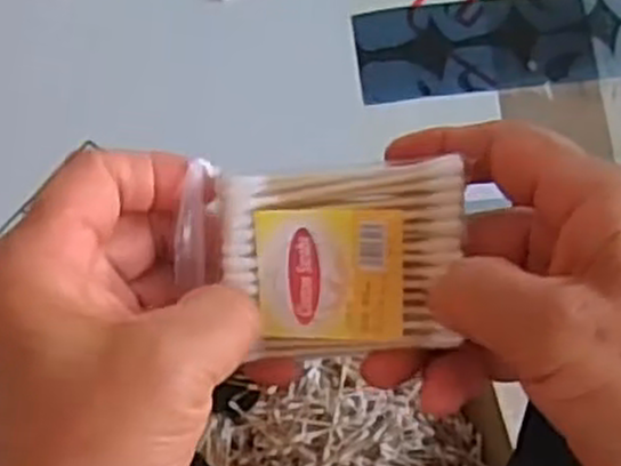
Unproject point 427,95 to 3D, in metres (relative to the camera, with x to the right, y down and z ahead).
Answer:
(0.065, -0.077, 0.506)

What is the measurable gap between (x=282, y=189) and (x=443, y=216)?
49 millimetres

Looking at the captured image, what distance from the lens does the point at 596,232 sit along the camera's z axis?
0.233 m

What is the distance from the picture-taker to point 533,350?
227 millimetres

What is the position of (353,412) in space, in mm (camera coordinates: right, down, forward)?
(40, 166, 847)

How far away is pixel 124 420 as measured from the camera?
0.733 ft

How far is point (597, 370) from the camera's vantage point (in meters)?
0.217

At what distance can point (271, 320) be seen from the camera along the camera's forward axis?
0.277 metres

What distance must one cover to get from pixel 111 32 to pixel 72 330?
0.349m

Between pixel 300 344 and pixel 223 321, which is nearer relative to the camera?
pixel 223 321

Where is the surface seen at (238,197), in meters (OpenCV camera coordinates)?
(-0.021, -0.011, 0.273)

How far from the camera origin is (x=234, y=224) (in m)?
0.273

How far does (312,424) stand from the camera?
85.0cm

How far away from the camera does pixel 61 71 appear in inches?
21.36

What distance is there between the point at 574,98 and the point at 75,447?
0.364 m

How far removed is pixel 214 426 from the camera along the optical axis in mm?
878

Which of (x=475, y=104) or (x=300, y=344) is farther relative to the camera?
(x=475, y=104)

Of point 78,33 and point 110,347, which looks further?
point 78,33

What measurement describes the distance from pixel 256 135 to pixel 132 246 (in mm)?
245

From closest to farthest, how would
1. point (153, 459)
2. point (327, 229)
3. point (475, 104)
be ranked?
point (153, 459), point (327, 229), point (475, 104)

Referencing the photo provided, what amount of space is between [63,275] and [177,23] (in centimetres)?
32.8

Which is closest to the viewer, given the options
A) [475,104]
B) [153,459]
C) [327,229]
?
[153,459]

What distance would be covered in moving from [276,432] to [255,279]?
608 mm
